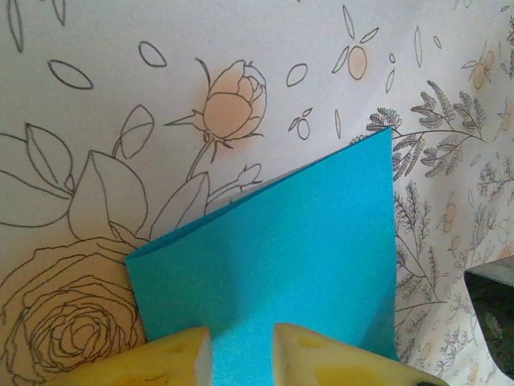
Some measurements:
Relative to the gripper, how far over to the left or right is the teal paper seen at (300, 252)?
0.7 in right
